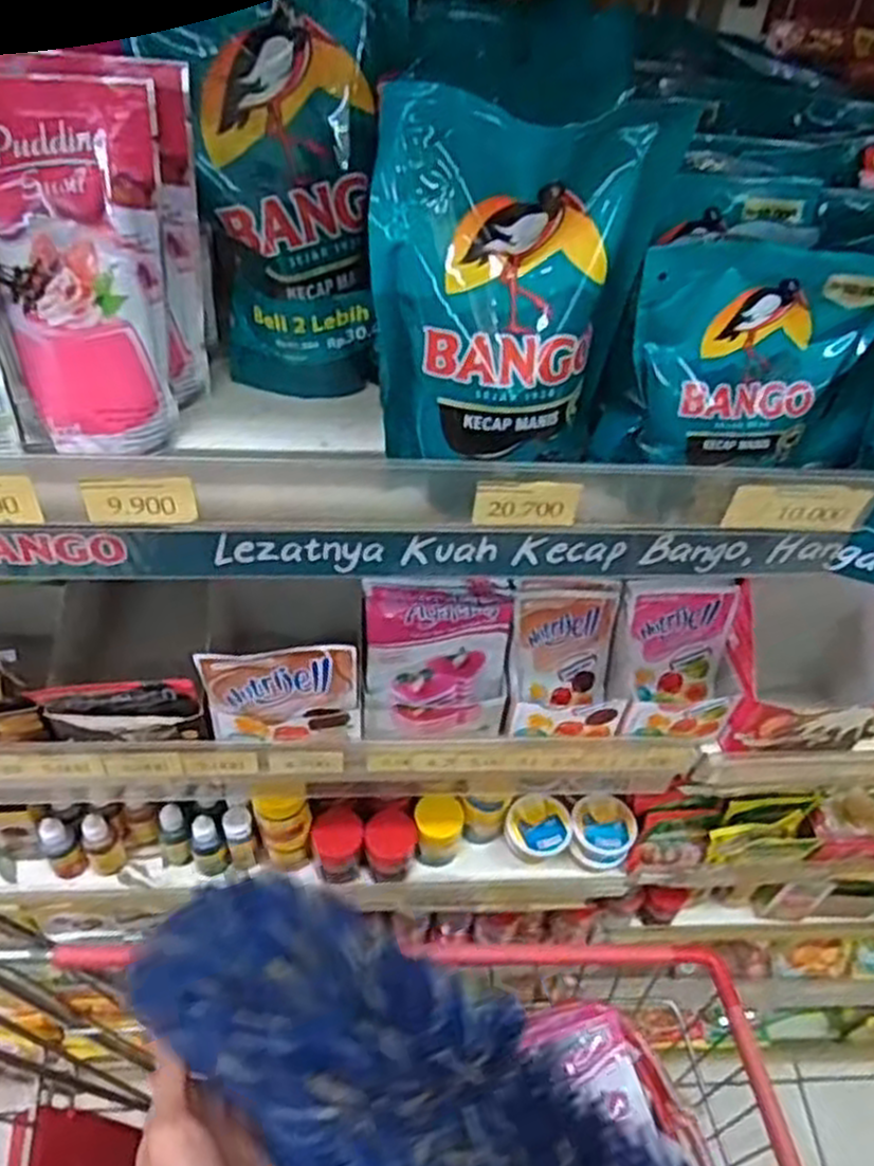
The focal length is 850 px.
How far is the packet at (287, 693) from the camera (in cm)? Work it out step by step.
Edge pixels: (205, 696), (359, 689)
Physical span ~ 10.1 cm
Span in the image = sqrt((359 - 205)**2 + (696 - 689)**2) = 154 px
Distance = focal length * physical span / span in the image = 850 * 10.1 / 154 = 55.7 cm
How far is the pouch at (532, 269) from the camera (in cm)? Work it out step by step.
Edge pixels: (474, 95), (474, 461)
Physical span ~ 15.9 cm
Span in the image = 461 - 95 = 366 px
Distance = focal length * physical span / span in the image = 850 * 15.9 / 366 = 36.9 cm
